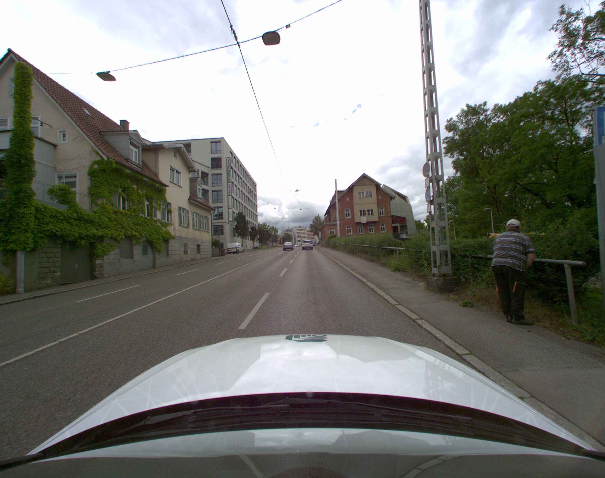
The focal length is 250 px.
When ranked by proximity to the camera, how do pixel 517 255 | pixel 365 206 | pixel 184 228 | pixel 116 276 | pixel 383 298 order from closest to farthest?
pixel 517 255 < pixel 383 298 < pixel 116 276 < pixel 184 228 < pixel 365 206

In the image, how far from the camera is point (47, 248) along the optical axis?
11500 millimetres

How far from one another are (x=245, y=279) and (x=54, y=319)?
574 centimetres

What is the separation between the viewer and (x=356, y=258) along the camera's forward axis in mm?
17575

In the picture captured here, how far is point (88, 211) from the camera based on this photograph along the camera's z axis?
1383 cm

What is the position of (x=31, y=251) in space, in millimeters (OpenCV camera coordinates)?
(-11514, 539, 10804)

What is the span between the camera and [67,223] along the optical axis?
1235cm

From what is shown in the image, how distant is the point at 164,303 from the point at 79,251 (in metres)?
10.6

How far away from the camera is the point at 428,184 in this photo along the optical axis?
6653mm

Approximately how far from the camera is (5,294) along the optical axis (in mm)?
9742

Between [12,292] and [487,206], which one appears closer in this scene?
[12,292]

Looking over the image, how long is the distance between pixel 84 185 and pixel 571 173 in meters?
31.3

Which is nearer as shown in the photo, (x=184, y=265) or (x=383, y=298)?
(x=383, y=298)

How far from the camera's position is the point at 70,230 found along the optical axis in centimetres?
1229

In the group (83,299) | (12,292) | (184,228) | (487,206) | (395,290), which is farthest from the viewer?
(487,206)

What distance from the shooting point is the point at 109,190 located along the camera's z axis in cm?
1524

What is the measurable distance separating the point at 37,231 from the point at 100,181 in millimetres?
5094

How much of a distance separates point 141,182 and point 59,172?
442 centimetres

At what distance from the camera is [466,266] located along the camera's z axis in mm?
6245

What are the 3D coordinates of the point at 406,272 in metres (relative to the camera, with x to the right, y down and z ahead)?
(4.09, 1.29, 9.93)

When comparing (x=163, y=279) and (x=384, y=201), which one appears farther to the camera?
(x=384, y=201)

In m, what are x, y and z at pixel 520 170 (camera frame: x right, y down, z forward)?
(17.46, -5.37, 20.21)

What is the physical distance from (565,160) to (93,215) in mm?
34576
